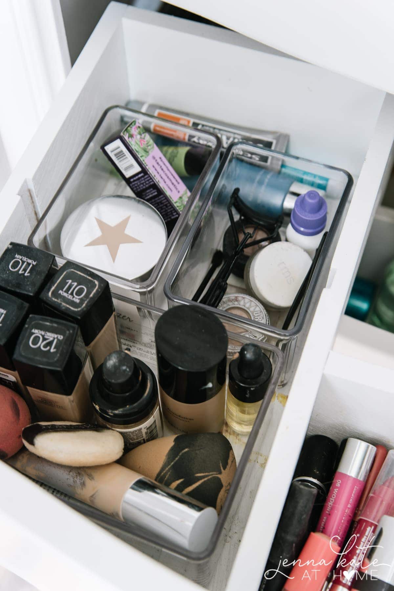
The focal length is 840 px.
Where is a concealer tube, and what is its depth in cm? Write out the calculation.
Location: (127, 499)
Opposite edges: (12, 456), (212, 531)
Size in pixels = √((212 - 12)² + (531 - 456)²) = 214 px
True size ≈ 11.0 cm
Depth = focal length × true size / size in pixels = 840 × 11.0 / 214 = 43.2 cm
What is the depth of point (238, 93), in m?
0.621
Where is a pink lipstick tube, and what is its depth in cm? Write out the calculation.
Location: (346, 489)
Opposite edges: (330, 538), (362, 441)
Size in pixels = √((362 - 330)² + (538 - 441)²) = 102 px
True size ≈ 5.8 cm
Depth = focal length × true size / size in pixels = 840 × 5.8 / 102 = 47.8 cm
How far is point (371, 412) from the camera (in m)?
0.489
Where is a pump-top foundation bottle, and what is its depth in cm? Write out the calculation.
Location: (191, 368)
Opposite edges: (186, 305), (196, 432)
Size in pixels = √((196 - 186)² + (432 - 305)²) = 127 px
True size ≈ 6.6 cm
Depth = focal length × true size / size in pixels = 840 × 6.6 / 127 = 43.7 cm
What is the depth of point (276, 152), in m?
0.607
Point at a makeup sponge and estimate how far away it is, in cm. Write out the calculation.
Location: (188, 465)
Opposite edges: (123, 456), (233, 474)
Size in pixels = √((233 - 123)² + (474 - 456)²) = 111 px
True size ≈ 6.1 cm
Depth = focal length × true size / size in pixels = 840 × 6.1 / 111 = 46.2 cm
